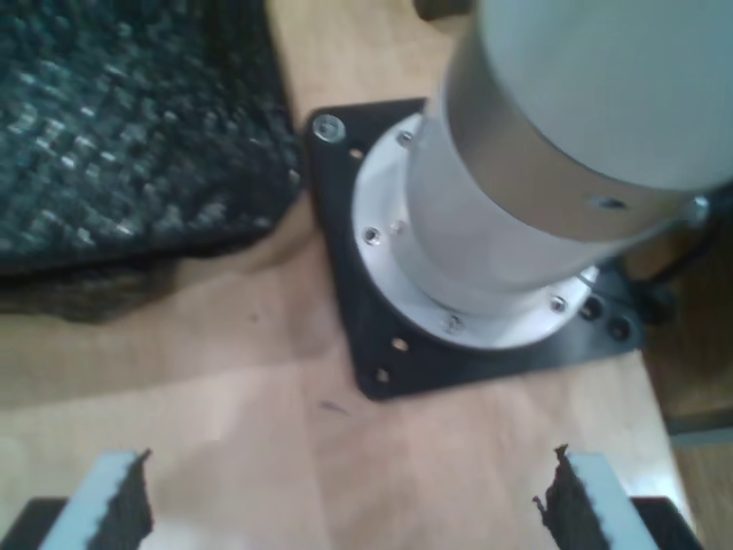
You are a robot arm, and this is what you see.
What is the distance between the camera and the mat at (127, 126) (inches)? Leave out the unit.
9.3
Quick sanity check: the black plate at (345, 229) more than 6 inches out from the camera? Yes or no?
Yes
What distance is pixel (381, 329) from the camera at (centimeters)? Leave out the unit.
32.3
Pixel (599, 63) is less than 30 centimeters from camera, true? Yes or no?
Yes
